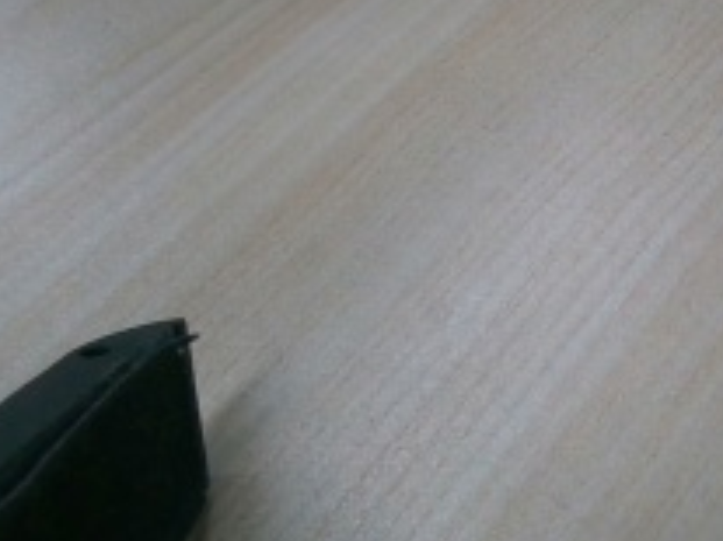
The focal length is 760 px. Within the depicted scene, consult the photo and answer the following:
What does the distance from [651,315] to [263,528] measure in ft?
0.19

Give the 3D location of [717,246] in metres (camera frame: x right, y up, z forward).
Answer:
(0.053, 0.004, 0.105)

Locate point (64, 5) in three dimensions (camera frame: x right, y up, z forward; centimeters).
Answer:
(-5.2, 4.8, 14.9)

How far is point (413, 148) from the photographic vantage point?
123mm

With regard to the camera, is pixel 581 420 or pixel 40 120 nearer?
pixel 581 420

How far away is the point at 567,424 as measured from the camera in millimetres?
97

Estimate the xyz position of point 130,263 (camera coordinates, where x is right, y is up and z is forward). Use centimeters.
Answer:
(-3.3, 0.1, 12.0)

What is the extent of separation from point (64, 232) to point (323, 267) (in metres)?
0.04

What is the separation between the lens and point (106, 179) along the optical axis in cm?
12.8

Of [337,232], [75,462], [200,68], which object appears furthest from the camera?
[200,68]

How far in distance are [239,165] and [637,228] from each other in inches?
2.48

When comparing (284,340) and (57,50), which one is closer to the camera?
(284,340)

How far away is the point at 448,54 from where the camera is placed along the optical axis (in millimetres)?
131

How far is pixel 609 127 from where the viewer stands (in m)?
0.12

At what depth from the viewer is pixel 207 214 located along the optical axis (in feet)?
0.40

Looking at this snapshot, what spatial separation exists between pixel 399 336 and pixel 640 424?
0.04m

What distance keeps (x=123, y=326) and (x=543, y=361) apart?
2.34 inches

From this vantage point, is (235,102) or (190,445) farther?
(235,102)

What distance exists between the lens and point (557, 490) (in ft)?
0.31

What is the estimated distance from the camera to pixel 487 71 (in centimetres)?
12.8

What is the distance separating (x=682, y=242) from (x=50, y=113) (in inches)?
4.11

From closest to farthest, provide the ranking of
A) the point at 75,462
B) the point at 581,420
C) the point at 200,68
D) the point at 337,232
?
the point at 75,462, the point at 581,420, the point at 337,232, the point at 200,68

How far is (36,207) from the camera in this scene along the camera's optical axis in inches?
5.03
